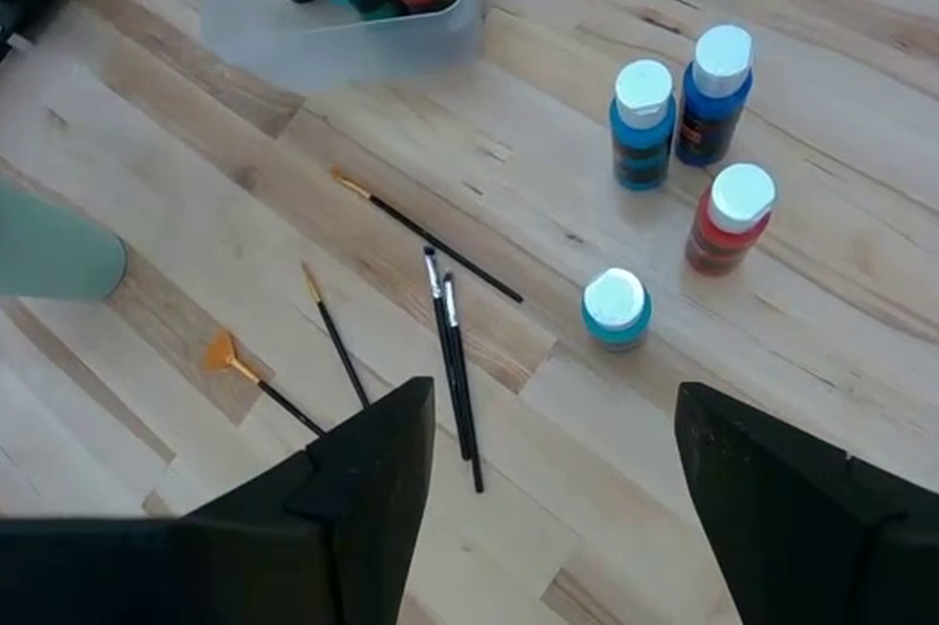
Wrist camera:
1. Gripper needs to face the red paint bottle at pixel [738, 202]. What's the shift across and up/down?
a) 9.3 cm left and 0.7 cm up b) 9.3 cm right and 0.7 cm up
b
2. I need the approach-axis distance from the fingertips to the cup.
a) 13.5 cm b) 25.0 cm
b
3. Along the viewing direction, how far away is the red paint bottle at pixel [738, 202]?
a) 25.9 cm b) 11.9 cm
a
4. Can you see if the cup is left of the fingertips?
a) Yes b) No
a
